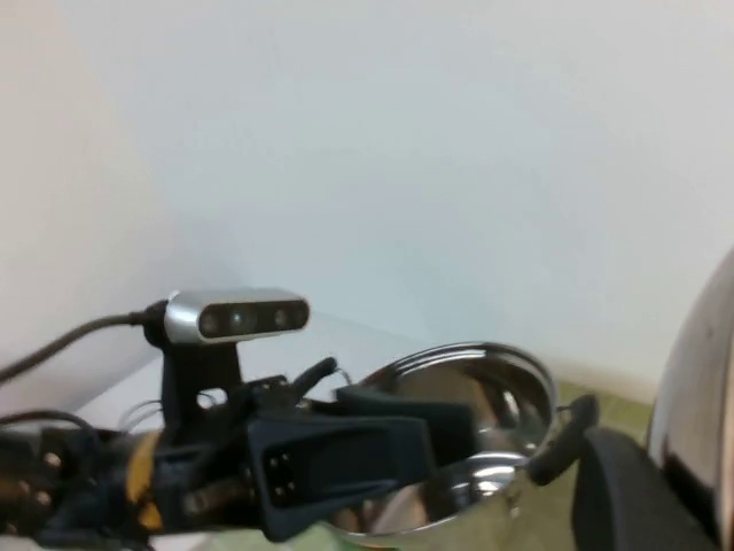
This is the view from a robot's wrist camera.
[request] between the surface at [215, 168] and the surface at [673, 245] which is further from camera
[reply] The surface at [215, 168] is deeper.
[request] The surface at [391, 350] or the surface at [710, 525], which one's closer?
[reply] Looks like the surface at [710, 525].
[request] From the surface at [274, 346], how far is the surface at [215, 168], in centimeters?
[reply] Estimated: 31.8 centimetres.
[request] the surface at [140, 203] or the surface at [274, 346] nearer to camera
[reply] The surface at [274, 346] is in front.
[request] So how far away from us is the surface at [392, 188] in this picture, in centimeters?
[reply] The camera is 82.6 centimetres from the surface at [392, 188].
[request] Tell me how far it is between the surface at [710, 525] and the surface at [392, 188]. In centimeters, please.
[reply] It's about 75.4 centimetres.
